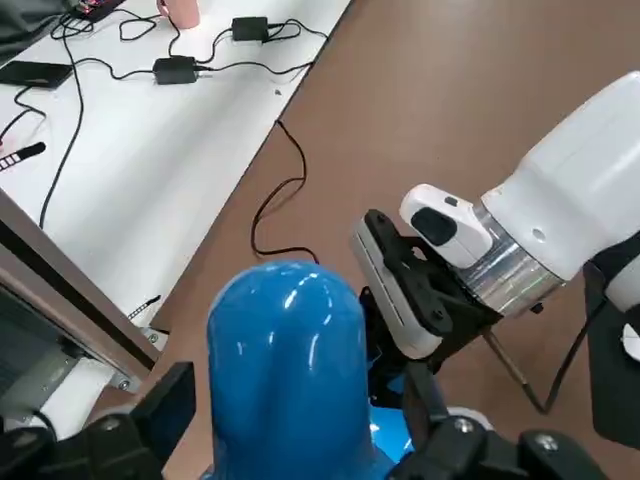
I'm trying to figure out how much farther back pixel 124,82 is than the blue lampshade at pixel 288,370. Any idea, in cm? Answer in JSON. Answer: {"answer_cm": 72.4}
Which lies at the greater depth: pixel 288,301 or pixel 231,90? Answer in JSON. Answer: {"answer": "pixel 231,90"}
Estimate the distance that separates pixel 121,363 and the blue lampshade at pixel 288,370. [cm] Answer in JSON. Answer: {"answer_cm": 35.5}
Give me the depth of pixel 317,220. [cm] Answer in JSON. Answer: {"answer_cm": 58.4}
